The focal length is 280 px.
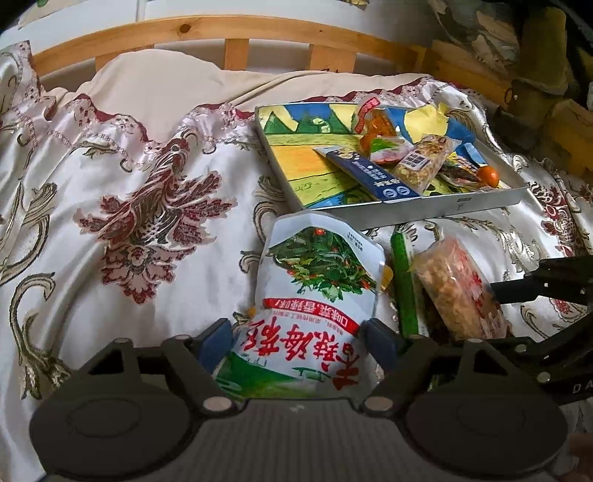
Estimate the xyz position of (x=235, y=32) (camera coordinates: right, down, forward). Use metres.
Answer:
(-0.121, -0.432, 0.384)

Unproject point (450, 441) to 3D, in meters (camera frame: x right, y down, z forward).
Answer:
(0.032, 0.038, 0.041)

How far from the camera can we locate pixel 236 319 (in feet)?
0.541

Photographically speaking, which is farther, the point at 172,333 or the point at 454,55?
the point at 454,55

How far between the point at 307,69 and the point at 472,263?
547 mm

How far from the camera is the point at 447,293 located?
5.67 inches

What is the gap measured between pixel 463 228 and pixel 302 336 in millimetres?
214

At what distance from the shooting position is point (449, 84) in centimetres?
43.8

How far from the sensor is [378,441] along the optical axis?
46 millimetres

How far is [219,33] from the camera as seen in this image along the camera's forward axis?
37.4cm

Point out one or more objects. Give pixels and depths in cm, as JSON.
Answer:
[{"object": "white seaweed bag", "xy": [314, 296], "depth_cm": 14.5}, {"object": "green packet", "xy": [405, 281], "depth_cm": 18.6}, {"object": "tray", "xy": [437, 213], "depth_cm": 25.6}]

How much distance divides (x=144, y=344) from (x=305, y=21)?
0.616 m

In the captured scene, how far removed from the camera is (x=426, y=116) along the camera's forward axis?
422 mm

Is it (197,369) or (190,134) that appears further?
(190,134)

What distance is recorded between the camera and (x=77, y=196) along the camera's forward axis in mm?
166

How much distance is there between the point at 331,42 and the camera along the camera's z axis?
0.466m

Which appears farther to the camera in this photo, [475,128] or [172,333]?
[475,128]

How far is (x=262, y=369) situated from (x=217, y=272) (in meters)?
0.088
